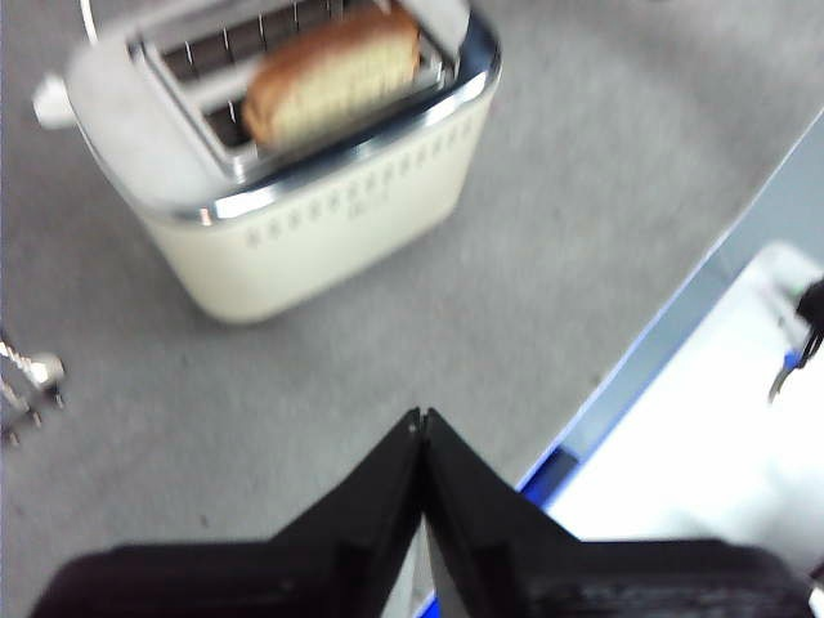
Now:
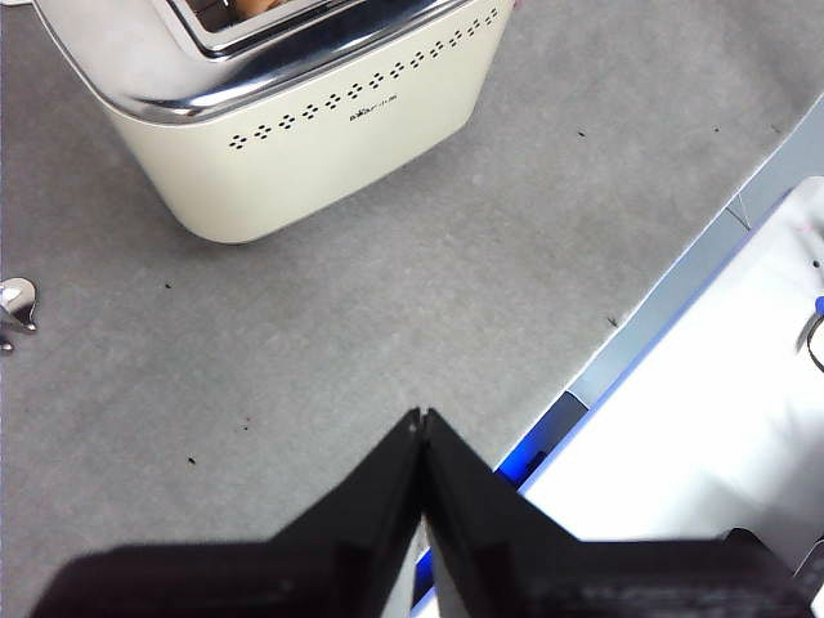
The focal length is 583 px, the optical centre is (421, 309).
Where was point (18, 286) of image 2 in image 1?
[49, 367]
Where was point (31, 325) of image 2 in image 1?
[59, 401]
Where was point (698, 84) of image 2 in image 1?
[660, 167]
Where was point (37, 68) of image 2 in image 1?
[72, 172]
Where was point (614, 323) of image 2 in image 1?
[597, 382]
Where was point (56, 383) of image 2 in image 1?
[81, 453]
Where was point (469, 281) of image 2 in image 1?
[459, 348]
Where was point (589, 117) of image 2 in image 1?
[563, 199]
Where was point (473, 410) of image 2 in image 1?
hidden
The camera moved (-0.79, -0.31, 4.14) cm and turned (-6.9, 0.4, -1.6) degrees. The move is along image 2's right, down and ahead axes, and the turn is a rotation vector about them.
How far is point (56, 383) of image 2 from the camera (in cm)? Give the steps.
Match in image 1: (81, 453)
Lens distortion: small
Without the rotation = (81, 453) rotated by (6.9, -0.4, 1.6) degrees = (80, 371)
Disparity in x = 80 - 56 = 24 px
Pixels from centre = 80 - 421 = -341 px
Depth = (focal length · move right - pixels from centre · move ahead) / disparity = (583 · (-0.79) - (-341) · 4.14) / 24 = (-460.57 - (-1411.74)) / 24 = 951.17 / 24 = 39.6 cm
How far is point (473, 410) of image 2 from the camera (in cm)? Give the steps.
Match in image 1: hidden, so can't triangulate
Estimated depth ≈ 42.3 cm
